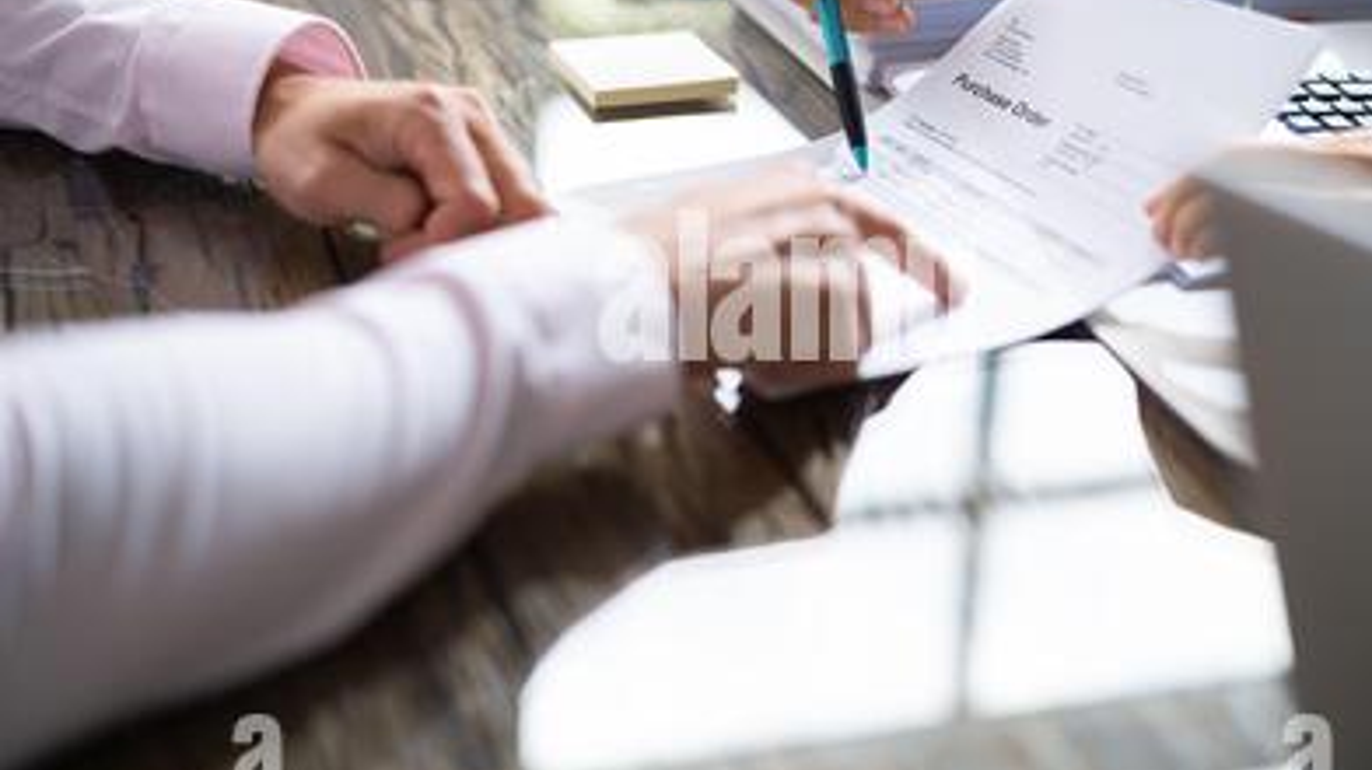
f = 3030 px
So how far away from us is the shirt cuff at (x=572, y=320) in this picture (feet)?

About 4.0 feet from the camera.

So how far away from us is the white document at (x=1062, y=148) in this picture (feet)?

About 4.7 feet from the camera.

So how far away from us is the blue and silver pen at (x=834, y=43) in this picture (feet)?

About 5.1 feet from the camera.

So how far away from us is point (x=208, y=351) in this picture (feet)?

About 3.7 feet from the camera.

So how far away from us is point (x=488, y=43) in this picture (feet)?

About 5.6 feet from the camera.

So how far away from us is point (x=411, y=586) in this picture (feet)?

About 3.8 feet from the camera.

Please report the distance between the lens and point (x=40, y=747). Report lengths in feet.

About 3.5 feet.

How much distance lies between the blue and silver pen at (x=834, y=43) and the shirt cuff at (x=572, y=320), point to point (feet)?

1.3 feet or so.

